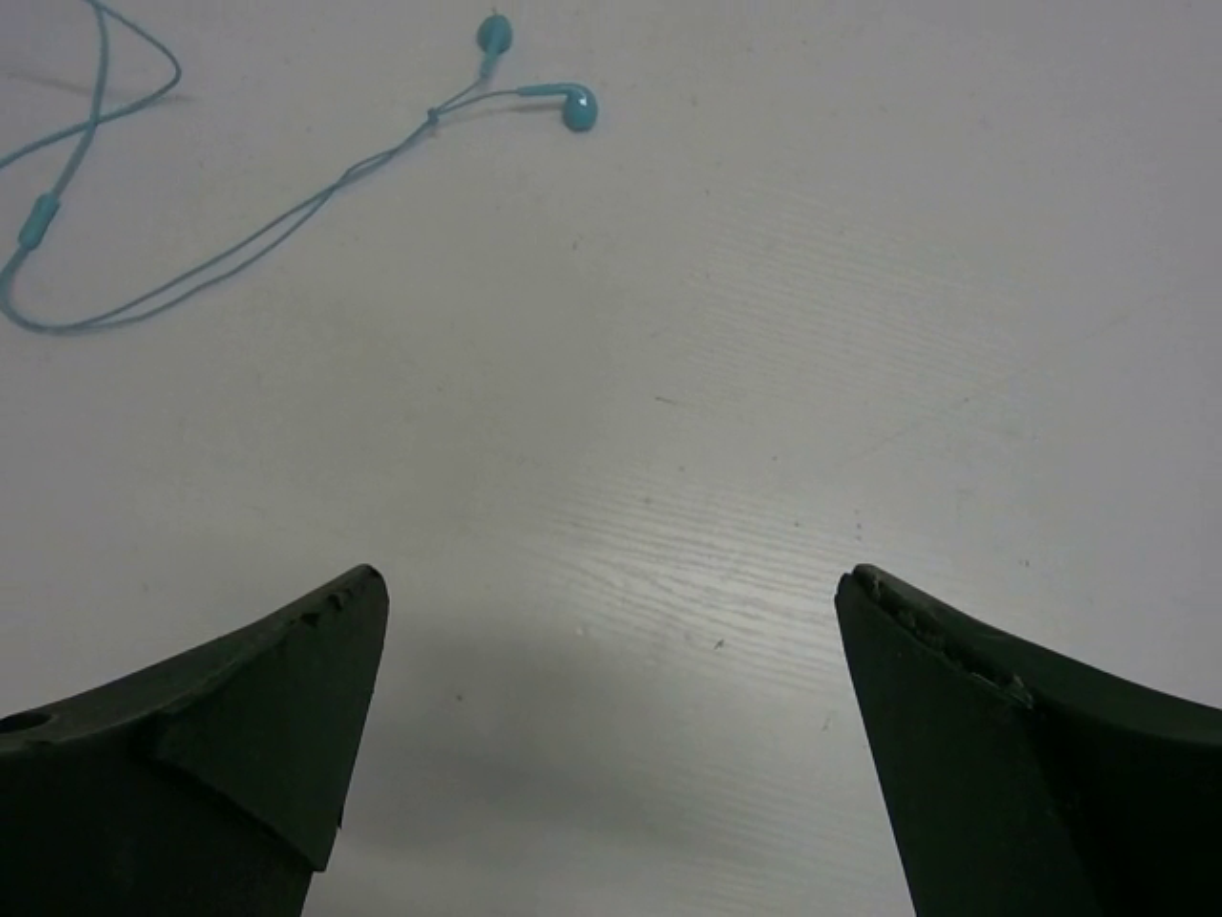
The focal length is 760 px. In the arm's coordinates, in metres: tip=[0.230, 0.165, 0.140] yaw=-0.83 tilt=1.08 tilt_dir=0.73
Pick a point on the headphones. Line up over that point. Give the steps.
Headphones: pixel (579, 109)
Going straight down, the gripper lands at: (603, 613)
Offset right in the picture ~ -0.009 m
Offset up in the picture ~ 0.225 m
Picture right, in the arm's axes = (cos(yaw), sin(yaw)) = (cos(-0.83), sin(-0.83)) = (0.675, -0.738)
Picture up, in the arm's axes = (-sin(yaw), cos(yaw)) = (0.738, 0.675)
Move = offset right * picture right + offset up * picture up = -0.009 * (0.675, -0.738) + 0.225 * (0.738, 0.675) = (0.160, 0.159) m
New position = tip + move = (0.230, 0.165) + (0.160, 0.159) = (0.390, 0.324) m
Length of the move = sqrt(0.160**2 + 0.159**2) = 0.226 m
Lined up already (within 0.02 m)? 0.226 >= 0.02, so no
